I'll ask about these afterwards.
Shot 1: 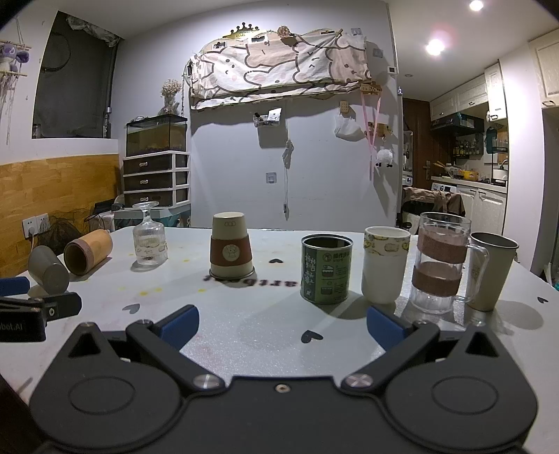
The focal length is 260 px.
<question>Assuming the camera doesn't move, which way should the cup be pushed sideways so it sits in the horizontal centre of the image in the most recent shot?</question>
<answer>left</answer>
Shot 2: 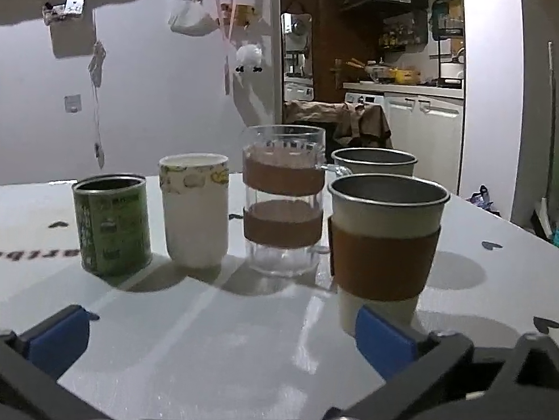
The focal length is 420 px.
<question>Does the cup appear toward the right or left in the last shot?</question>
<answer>left</answer>
